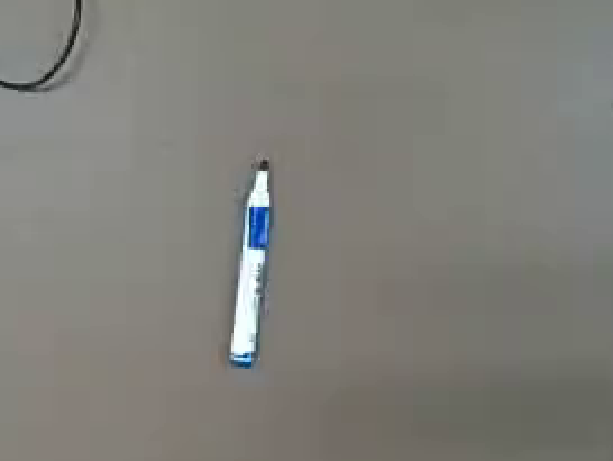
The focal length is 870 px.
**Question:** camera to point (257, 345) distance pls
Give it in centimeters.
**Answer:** 58.8 cm

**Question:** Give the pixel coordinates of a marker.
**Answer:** (250, 259)

